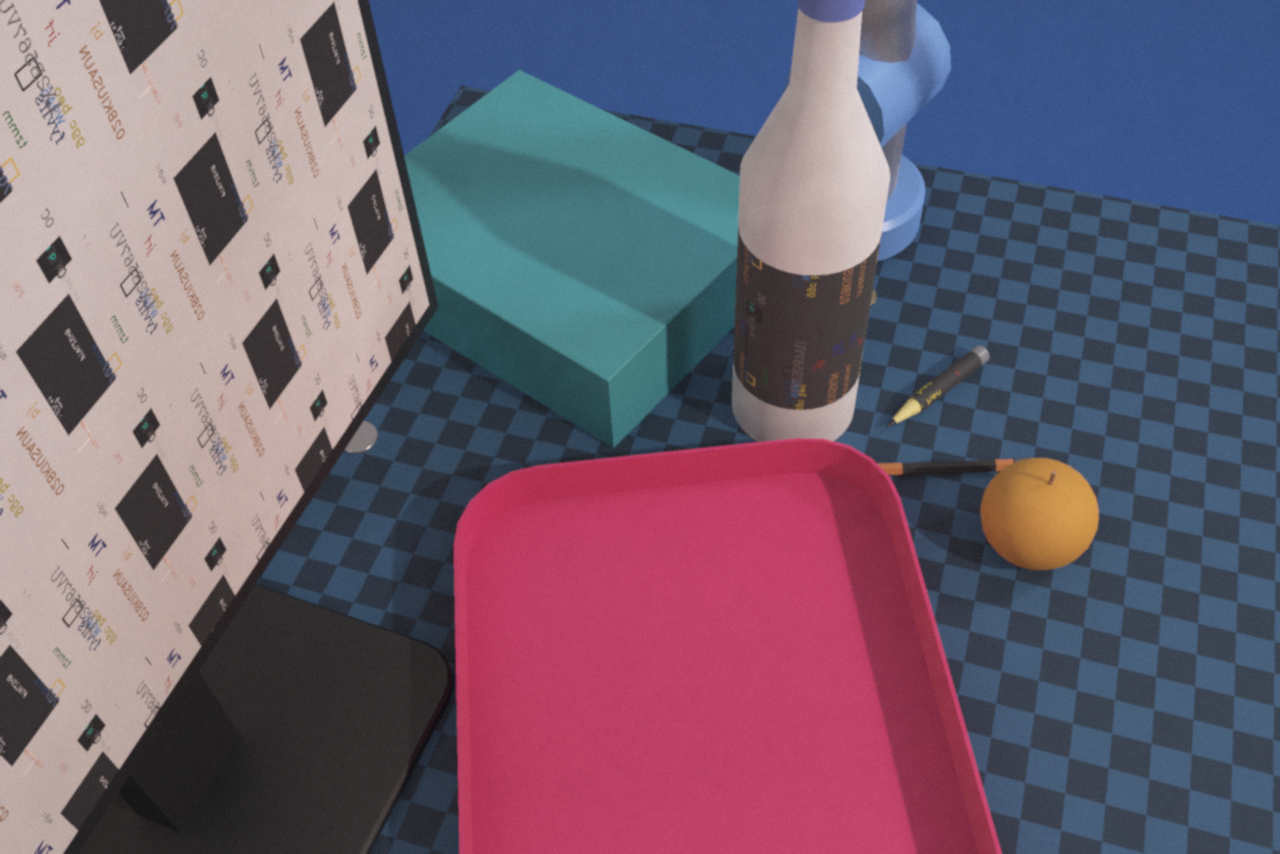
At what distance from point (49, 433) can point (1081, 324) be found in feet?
2.060

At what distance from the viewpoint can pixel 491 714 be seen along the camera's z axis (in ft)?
2.191

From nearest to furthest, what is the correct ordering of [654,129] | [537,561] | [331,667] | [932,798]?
[932,798] → [331,667] → [537,561] → [654,129]

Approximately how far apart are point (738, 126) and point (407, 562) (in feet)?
5.753

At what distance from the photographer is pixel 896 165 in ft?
2.749

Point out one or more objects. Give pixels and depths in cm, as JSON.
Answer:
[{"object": "pencil", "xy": [947, 466], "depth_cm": 75.2}]

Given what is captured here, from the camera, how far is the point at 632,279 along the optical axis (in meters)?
0.777

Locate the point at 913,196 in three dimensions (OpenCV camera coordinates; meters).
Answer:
(0.184, -0.155, 0.857)

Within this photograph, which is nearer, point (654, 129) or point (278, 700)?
point (278, 700)

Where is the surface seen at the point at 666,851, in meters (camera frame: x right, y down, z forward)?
(0.013, 0.207, 0.620)

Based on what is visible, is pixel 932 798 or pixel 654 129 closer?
pixel 932 798

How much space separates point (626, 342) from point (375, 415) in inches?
6.82

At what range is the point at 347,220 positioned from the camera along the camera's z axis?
600 mm

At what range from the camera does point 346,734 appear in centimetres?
65.6

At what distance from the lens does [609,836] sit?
62.5 centimetres

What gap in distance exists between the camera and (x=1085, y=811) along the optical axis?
2.061ft

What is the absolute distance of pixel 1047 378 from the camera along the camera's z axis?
2.626 ft

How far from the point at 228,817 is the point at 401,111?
1951 mm
